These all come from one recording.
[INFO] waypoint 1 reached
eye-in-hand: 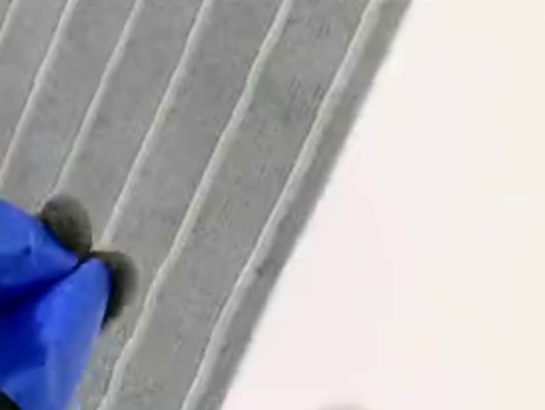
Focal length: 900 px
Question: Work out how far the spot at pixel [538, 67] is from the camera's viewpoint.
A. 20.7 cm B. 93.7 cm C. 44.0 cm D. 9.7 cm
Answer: A. 20.7 cm

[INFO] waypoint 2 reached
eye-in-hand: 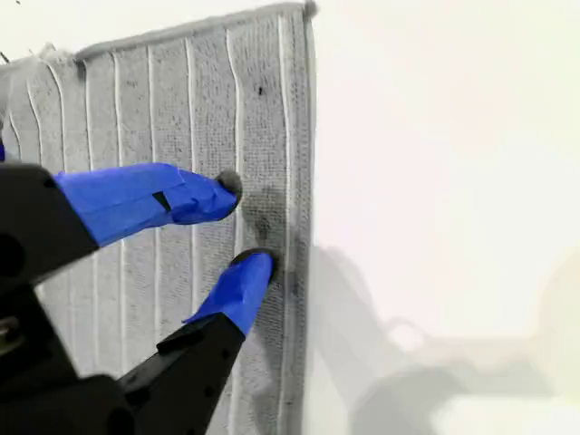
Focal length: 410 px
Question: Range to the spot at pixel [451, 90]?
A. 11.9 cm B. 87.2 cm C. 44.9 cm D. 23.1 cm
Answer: A. 11.9 cm

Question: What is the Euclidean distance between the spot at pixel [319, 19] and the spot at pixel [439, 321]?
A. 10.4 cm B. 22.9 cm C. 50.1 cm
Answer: A. 10.4 cm

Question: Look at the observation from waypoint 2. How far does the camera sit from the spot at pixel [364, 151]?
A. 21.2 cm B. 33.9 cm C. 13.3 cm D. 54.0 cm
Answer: C. 13.3 cm

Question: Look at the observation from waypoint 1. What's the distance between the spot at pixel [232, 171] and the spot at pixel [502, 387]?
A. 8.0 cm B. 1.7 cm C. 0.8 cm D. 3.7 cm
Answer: A. 8.0 cm

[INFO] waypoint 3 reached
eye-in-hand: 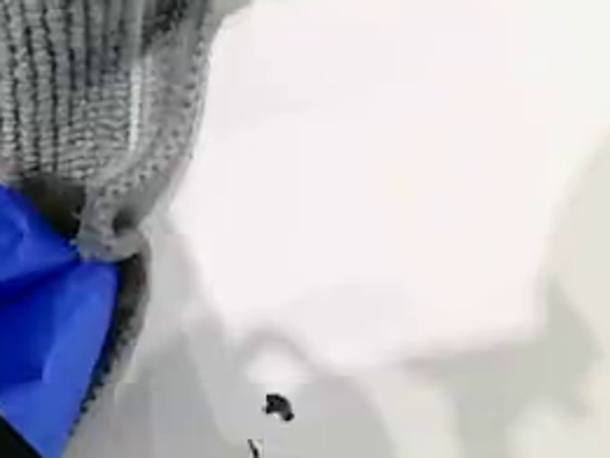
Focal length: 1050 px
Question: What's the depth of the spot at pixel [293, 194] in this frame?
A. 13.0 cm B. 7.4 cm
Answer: A. 13.0 cm

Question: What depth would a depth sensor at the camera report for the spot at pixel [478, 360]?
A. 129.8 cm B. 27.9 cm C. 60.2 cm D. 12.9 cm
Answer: D. 12.9 cm

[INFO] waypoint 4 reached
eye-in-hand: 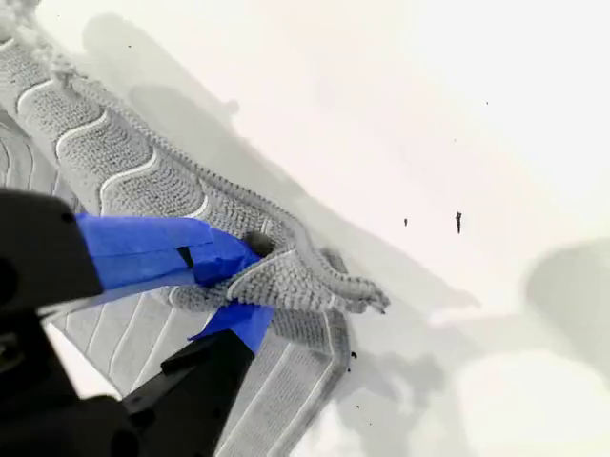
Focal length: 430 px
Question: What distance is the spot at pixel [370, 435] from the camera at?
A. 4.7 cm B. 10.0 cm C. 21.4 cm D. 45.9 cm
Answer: C. 21.4 cm

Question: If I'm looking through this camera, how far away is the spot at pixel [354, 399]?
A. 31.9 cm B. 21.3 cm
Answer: B. 21.3 cm

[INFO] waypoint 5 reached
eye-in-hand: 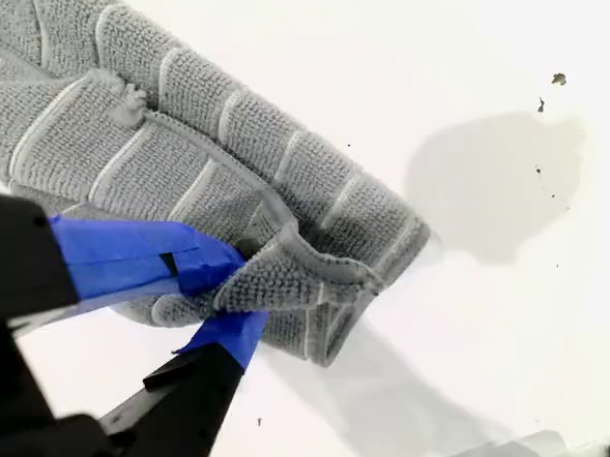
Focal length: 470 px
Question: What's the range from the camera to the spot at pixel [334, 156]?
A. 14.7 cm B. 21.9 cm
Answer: A. 14.7 cm

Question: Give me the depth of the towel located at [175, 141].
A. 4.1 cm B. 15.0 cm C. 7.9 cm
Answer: B. 15.0 cm

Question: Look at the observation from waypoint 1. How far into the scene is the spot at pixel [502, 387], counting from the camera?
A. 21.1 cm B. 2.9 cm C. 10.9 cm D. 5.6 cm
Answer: A. 21.1 cm

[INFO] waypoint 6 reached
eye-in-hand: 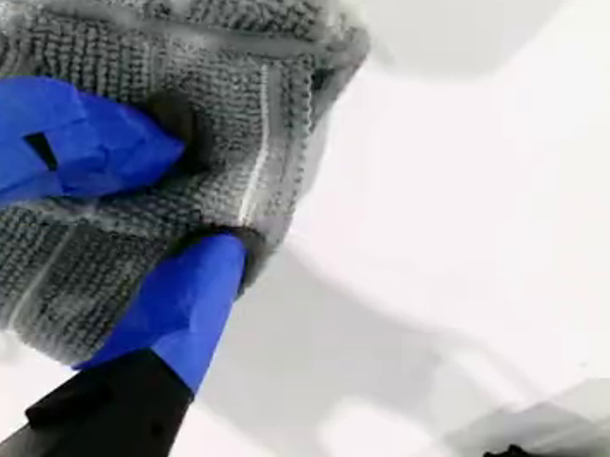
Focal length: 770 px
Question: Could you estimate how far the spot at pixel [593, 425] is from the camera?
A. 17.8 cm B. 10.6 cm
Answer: A. 17.8 cm

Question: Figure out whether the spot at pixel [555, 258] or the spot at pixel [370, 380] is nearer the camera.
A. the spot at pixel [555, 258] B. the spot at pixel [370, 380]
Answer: A. the spot at pixel [555, 258]

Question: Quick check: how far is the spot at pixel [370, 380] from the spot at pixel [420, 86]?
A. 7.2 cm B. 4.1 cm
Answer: A. 7.2 cm

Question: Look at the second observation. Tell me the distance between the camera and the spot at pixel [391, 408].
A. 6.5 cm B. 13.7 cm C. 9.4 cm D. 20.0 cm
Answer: B. 13.7 cm

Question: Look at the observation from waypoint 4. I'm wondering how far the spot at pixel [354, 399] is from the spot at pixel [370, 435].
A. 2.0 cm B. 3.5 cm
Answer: A. 2.0 cm

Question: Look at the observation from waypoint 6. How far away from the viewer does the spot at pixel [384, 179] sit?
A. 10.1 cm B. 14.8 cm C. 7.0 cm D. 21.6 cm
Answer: B. 14.8 cm

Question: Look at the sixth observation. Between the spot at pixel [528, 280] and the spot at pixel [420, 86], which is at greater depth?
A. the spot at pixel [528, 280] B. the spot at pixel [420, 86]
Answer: A. the spot at pixel [528, 280]

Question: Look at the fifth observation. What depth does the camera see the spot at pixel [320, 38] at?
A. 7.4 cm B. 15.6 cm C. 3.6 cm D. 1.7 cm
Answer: B. 15.6 cm

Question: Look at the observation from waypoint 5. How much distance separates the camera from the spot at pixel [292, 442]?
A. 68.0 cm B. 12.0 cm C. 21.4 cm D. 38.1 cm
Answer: C. 21.4 cm

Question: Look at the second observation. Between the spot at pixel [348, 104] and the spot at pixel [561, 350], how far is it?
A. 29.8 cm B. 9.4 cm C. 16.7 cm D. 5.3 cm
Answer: B. 9.4 cm

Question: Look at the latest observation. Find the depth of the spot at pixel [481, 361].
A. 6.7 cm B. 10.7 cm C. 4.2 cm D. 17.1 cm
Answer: D. 17.1 cm

